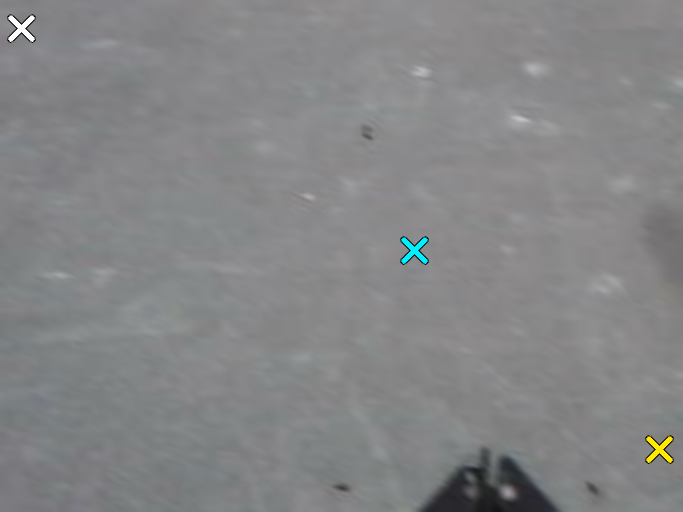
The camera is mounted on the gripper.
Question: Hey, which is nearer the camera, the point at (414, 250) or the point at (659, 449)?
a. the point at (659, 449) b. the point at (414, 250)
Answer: a

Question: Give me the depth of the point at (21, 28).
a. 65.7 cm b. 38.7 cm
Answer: a

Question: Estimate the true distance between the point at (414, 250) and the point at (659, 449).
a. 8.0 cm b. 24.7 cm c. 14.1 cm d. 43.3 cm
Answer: c

